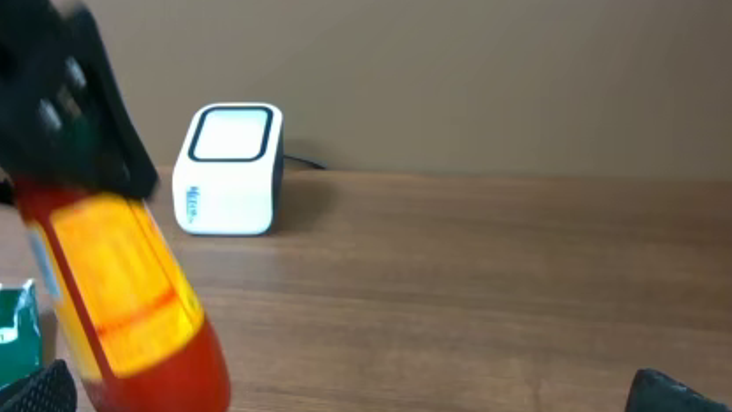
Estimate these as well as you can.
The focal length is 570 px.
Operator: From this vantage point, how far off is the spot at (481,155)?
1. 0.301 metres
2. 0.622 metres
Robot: 2
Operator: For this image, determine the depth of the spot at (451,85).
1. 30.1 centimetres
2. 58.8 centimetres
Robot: 2
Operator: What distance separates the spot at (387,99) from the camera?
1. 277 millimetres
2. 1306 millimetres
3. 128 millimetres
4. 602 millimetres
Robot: 4
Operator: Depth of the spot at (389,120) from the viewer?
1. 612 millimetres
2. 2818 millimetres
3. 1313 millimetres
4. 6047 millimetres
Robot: 1
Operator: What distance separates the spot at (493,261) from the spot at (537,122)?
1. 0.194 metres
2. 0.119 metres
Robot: 1
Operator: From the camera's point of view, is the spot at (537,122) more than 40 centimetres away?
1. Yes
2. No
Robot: 1
